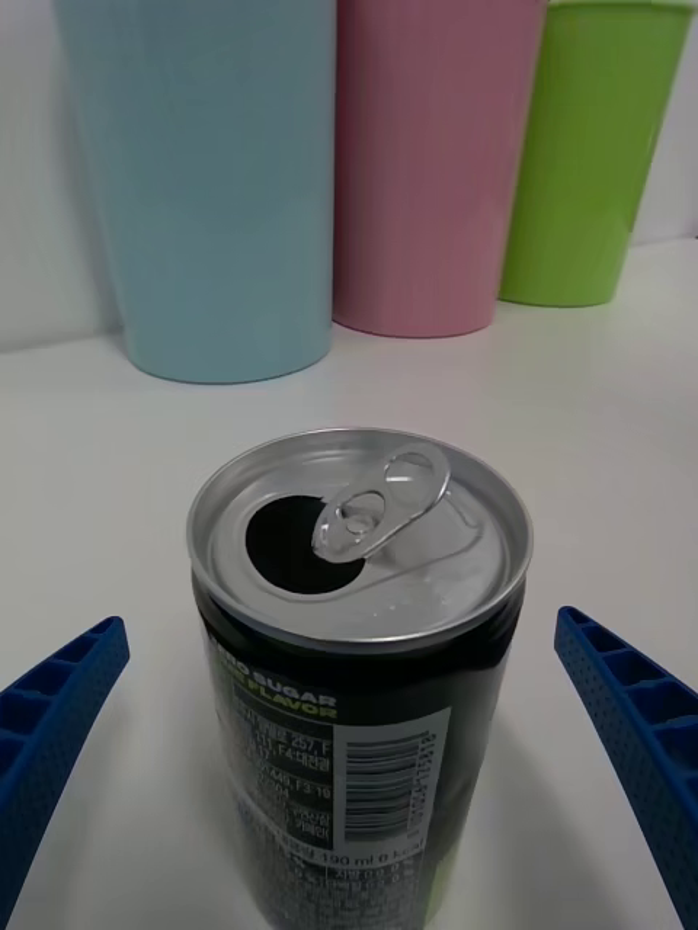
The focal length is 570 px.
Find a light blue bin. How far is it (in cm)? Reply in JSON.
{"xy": [210, 160], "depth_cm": 30.9}
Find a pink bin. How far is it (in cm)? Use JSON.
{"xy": [429, 124], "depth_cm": 37.4}
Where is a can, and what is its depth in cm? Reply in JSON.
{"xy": [356, 634], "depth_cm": 7.1}
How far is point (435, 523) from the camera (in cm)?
9.0
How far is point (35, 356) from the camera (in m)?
0.424
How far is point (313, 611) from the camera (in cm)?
7.5
